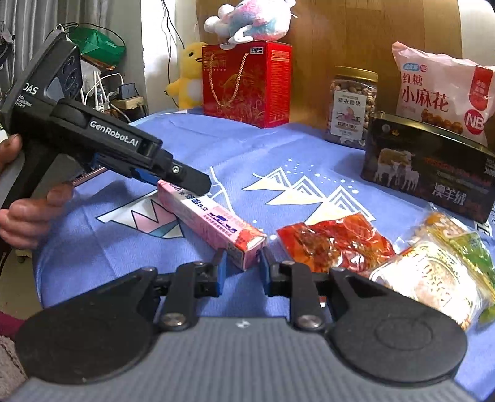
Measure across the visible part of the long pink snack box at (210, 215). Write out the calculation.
Actual size ≈ 3.0 cm
Edges: (198, 234), (218, 204)
Size in the image = √((218 − 198)² + (234 − 204)²) = 36 px
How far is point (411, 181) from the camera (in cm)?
22.9
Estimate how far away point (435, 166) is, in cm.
19.9
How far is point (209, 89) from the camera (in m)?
0.532
